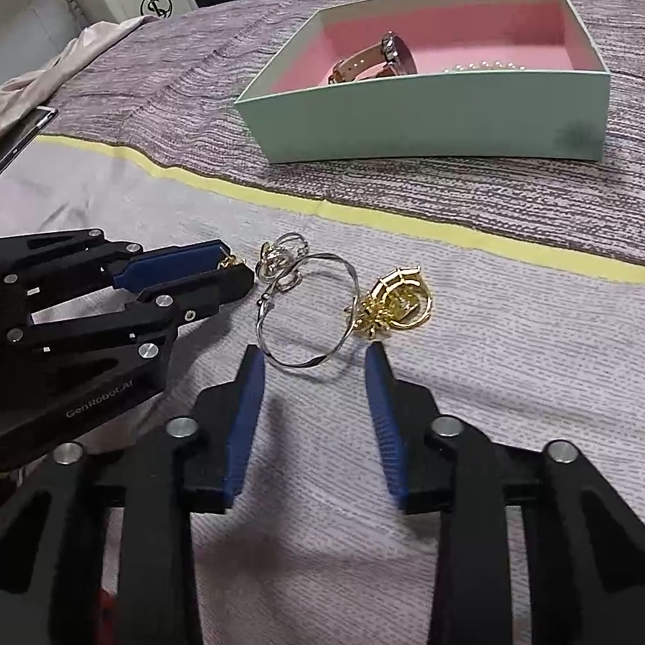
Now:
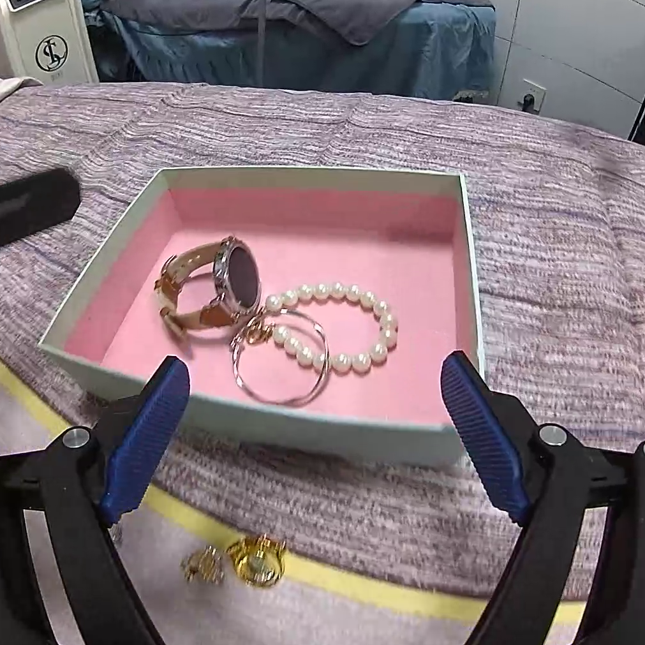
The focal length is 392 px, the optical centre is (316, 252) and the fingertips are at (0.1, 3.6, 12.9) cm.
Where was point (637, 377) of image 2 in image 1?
out of view
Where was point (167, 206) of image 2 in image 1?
[324, 42]
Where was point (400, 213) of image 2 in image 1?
[517, 20]
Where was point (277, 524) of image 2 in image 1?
[462, 208]
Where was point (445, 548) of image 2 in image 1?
[612, 219]
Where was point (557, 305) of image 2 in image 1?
out of view
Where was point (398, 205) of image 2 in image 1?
[515, 13]
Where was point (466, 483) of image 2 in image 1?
[616, 176]
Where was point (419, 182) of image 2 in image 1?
out of view
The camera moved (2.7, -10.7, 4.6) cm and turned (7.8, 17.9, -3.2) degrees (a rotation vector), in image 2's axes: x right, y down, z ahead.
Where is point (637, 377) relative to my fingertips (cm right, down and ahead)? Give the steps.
In image 1: out of view, so can't triangulate
Estimated depth: about 15.1 cm
Right of the camera: about 17.4 cm
Down from the camera: about 6.8 cm
Offset = (right, down, depth) - fingertips = (17.4, 6.8, 15.1) - (0.1, 3.6, 12.9) = (17.3, 3.2, 2.2) cm
Between the fingers? no
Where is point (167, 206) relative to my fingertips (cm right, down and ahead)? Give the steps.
In image 1: (324, 42)
Lens distortion: too large to triangulate
Estimated depth: about 25.8 cm
Right of the camera: about -10.4 cm
Down from the camera: about -3.2 cm
Offset = (right, down, depth) - fingertips = (-10.4, -3.2, 25.8) - (0.1, 3.6, 12.9) = (-10.5, -6.8, 12.9) cm
Between the fingers? no
